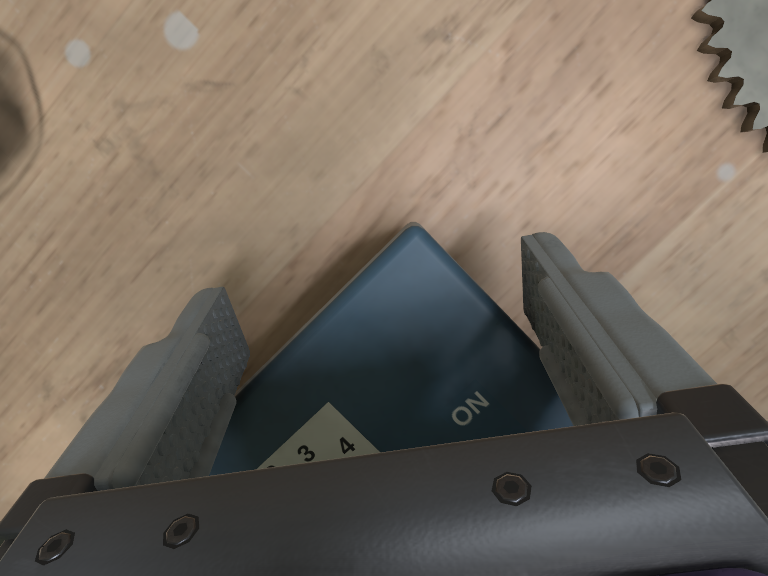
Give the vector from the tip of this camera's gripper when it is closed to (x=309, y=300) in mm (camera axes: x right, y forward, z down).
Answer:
(-32, 58, 2)

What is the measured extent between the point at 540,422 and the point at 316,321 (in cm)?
7.5

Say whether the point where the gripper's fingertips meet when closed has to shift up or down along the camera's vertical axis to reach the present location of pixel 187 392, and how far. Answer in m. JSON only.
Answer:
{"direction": "down", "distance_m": 0.023}

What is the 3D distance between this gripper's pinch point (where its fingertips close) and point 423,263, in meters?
0.03

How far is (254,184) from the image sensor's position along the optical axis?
0.20 m

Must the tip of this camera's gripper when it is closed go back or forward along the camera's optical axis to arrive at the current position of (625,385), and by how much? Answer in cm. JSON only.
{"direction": "back", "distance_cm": 7.1}

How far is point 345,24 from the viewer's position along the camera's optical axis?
19.2 cm

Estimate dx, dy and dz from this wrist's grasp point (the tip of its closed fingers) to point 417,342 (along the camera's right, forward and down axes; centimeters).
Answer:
(1.2, -1.4, 1.3)

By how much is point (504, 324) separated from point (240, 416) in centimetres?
8.7

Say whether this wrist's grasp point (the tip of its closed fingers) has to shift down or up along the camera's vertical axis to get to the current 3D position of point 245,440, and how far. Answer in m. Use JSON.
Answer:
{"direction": "down", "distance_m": 0.045}

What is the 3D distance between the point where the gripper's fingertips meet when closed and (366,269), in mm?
17

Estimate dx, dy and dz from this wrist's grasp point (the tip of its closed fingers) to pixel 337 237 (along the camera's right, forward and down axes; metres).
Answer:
(-0.018, 0.052, -0.026)

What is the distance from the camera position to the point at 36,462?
232mm

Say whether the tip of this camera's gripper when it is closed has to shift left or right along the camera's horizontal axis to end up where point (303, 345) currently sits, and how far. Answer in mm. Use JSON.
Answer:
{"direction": "left", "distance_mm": 22}

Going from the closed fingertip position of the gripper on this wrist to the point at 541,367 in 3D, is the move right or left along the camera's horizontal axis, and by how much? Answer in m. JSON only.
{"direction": "right", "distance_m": 0.050}

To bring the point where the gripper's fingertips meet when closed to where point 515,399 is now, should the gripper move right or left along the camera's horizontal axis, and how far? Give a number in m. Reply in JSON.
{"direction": "right", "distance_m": 0.042}

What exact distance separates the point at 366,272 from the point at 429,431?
0.174 ft

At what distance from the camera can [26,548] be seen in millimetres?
63

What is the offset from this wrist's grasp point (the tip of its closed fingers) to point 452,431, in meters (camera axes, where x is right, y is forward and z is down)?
(0.024, -0.010, 0.041)

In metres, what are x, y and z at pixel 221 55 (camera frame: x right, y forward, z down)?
(-0.069, 0.196, -0.099)
